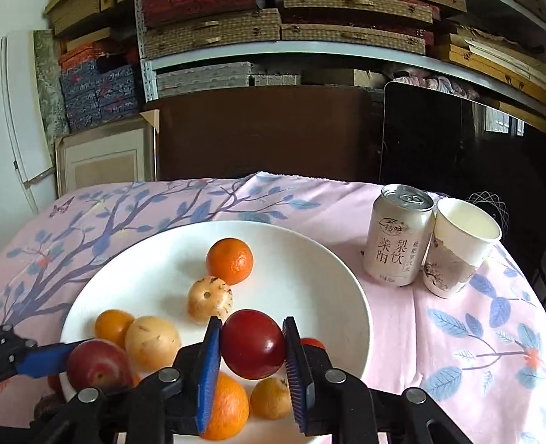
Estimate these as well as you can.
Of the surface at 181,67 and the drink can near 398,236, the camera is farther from the surface at 181,67.
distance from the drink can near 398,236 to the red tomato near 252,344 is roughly 7.1 inches
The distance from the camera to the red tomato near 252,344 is 4.0 inches.
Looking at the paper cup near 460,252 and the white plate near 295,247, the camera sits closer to the paper cup.
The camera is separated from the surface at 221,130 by 39.3 inches.
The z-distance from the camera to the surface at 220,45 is 33.7 inches.
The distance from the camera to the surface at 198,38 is 32.9 inches.
